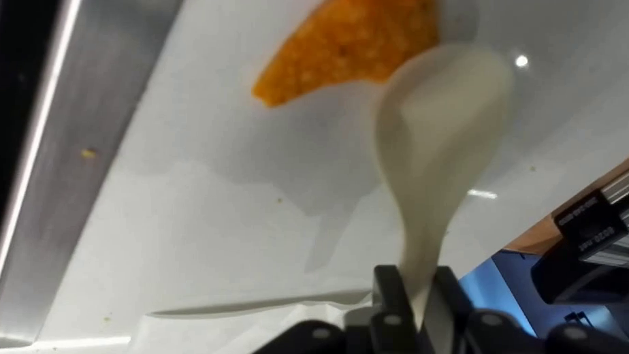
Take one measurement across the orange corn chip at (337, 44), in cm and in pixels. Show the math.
Physical span ≈ 4.1 cm
Opposite edges: (270, 60), (438, 22)
Span in the image = √((438 − 270)² + (60 − 22)²) = 172 px
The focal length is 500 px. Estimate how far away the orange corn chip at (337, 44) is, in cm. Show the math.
Depth = focal length × physical span / span in the image = 500 × 4.1 / 172 = 11.9 cm
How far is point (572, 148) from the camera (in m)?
0.191
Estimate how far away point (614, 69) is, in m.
0.157
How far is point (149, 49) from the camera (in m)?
0.099
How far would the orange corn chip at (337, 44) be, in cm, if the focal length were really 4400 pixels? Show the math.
Depth = focal length × physical span / span in the image = 4400 × 4.1 / 172 = 104.9 cm
